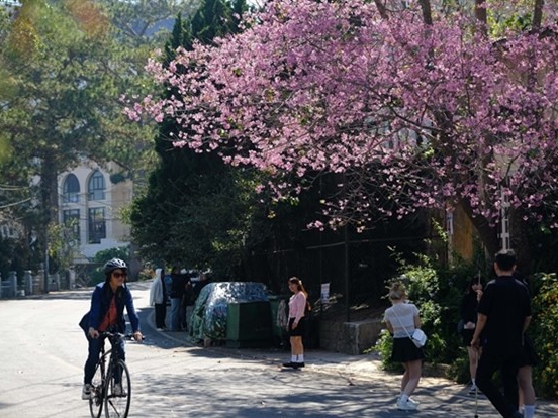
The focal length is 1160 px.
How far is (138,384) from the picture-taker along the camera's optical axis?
56.4 feet

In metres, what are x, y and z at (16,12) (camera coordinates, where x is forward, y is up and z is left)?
(16.08, 2.72, 3.63)

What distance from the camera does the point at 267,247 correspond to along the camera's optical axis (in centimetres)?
3081

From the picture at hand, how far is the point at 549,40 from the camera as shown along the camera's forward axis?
18.1 meters

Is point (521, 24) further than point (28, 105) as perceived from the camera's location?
No

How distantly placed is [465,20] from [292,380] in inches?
242

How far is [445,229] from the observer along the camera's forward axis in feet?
81.3

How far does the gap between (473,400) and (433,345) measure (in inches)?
128

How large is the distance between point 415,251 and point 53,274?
4886cm

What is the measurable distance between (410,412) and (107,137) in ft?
166

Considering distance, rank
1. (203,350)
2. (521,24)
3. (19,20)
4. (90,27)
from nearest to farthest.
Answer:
(19,20) < (521,24) < (203,350) < (90,27)

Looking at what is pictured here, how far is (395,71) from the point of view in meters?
17.1

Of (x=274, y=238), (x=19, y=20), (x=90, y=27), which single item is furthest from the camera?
(x=90, y=27)

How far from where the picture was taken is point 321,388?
16715mm

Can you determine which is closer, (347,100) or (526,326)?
(526,326)

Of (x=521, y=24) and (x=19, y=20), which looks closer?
(x=19, y=20)

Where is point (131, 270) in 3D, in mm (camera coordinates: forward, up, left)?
(76373, -4016, 9657)

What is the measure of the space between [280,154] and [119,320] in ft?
23.4

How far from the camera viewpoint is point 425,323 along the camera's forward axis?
18908 mm

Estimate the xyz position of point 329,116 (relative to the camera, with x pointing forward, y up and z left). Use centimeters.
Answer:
(1762, 140, -76)

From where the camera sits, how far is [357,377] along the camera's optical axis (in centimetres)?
1856

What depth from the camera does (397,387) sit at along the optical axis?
16.9 meters

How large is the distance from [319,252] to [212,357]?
4790 mm
